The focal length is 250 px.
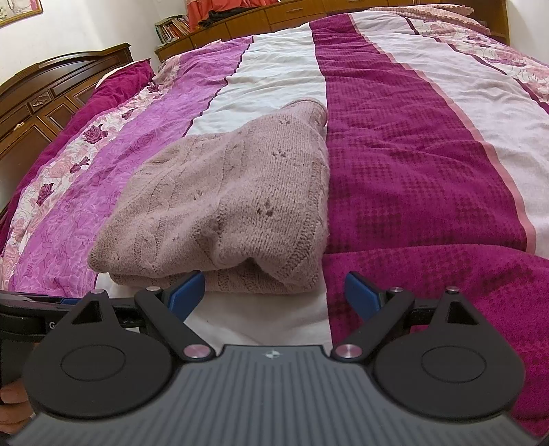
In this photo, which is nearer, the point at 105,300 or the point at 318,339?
the point at 105,300

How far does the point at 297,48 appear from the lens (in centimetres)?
76.7

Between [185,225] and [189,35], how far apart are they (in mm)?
2709

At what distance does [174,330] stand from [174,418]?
3.2 cm

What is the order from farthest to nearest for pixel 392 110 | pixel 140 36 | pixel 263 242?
pixel 140 36, pixel 392 110, pixel 263 242

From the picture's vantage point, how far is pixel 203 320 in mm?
197

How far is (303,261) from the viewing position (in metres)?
0.16

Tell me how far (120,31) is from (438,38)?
2485 millimetres

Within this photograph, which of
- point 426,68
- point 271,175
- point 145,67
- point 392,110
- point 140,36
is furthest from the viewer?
point 140,36

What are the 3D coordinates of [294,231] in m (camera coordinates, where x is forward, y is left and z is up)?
(0.153, -0.012, -0.010)

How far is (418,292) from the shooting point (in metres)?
0.15

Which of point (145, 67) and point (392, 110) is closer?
point (392, 110)

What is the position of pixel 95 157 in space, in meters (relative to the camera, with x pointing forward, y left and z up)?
(0.665, 0.576, 0.180)

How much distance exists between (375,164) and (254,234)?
16.0cm

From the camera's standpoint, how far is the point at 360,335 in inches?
2.48

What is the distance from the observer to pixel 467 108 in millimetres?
261

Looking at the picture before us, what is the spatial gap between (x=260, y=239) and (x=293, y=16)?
2544mm

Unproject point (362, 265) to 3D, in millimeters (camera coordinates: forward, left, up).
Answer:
(179, -65, -38)

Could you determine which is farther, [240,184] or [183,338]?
[240,184]

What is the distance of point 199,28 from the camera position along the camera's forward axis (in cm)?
202.2

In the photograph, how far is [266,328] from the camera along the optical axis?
17.9 centimetres

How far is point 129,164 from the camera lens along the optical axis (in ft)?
1.63

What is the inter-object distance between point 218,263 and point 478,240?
20.0 centimetres
